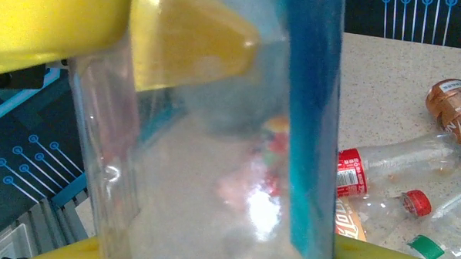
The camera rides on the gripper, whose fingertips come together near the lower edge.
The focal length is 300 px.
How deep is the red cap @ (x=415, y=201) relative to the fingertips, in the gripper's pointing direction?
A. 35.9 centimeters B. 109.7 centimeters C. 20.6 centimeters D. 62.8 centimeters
C
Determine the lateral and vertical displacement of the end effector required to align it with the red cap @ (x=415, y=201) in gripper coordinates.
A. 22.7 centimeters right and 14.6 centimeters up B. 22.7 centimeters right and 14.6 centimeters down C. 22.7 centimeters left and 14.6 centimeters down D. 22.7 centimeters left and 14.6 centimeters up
B
